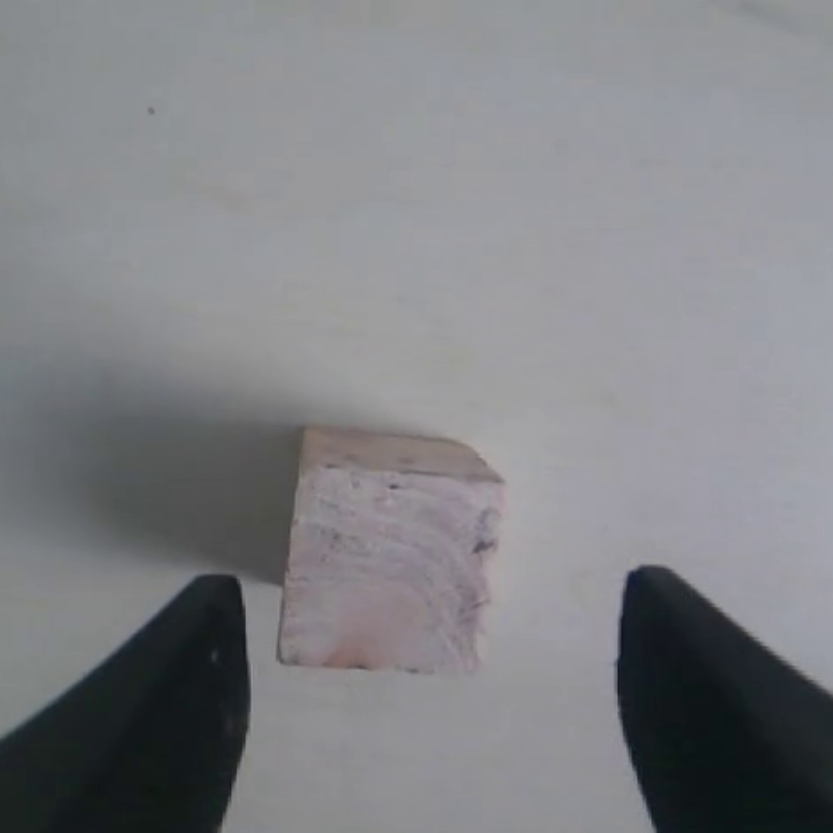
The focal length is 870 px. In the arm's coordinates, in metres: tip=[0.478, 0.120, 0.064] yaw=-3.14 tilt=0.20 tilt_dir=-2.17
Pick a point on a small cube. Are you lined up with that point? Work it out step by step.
Small cube: pixel (396, 524)
Spot straight below the gripper: (401, 533)
Error right in the picture ≈ -0.001 m
Error up in the picture ≈ 0.001 m
Picture right, in the arm's axes = (cos(yaw), sin(yaw)) = (cos(-3.14), sin(-3.14)) = (-1.000, -0.002)
Picture up, in the arm's axes = (-sin(yaw), cos(yaw)) = (0.002, -1.000)
Move = error right × picture right + error up × picture up = -0.001 × (-1.000, -0.002) + 0.001 × (0.002, -1.000) = (0.001, -0.001) m
Target = tip + move = (0.478, 0.120) + (0.001, -0.001) = (0.479, 0.119) m
Length of the move = √(0.001² + (-0.001)²) = 0.001 m
Lined up (within 0.02 m)? 0.001 < 0.02, so yes
